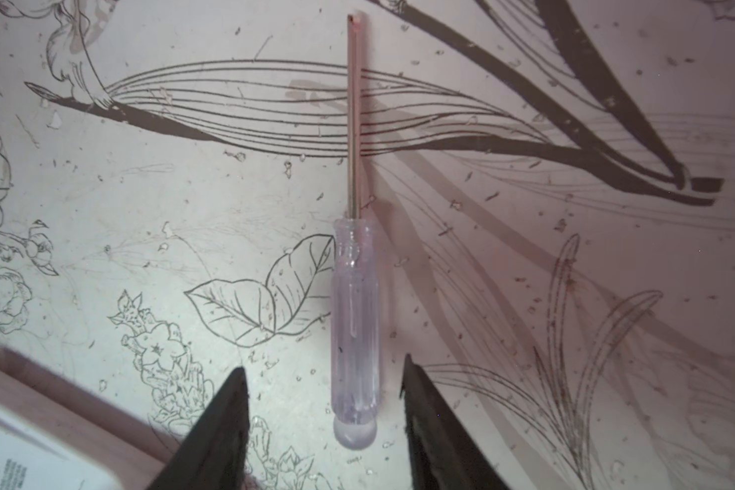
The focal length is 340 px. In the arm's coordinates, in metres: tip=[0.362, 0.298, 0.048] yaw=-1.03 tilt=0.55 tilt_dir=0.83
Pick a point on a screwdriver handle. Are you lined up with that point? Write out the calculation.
Screwdriver handle: pixel (354, 318)
Where the gripper would land: (336, 339)
Error right in the image ≈ 0.007 m
Error up in the image ≈ 0.008 m
Image right, in the arm's axes = (cos(yaw), sin(yaw)) = (cos(-1.03), sin(-1.03)) = (0.515, -0.857)
Image up, in the arm's axes = (-sin(yaw), cos(yaw)) = (0.857, 0.515)
Move = error right · image right + error up · image up = 0.007 · (0.515, -0.857) + 0.008 · (0.857, 0.515) = (0.010, -0.002) m
Target = tip + move = (0.362, 0.298) + (0.010, -0.002) = (0.372, 0.296) m
Length of the move = √(0.010² + (-0.002)²) = 0.010 m
Lined up (within 0.02 m)? 0.010 < 0.02, so yes
